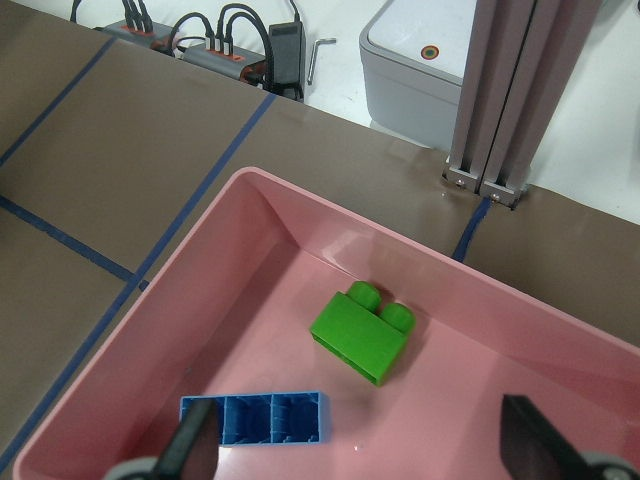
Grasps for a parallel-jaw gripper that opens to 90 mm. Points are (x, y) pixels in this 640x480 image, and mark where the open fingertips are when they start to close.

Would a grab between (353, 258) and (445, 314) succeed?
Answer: No

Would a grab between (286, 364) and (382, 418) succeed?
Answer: No

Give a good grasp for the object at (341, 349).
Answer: [[321, 303], [414, 364]]

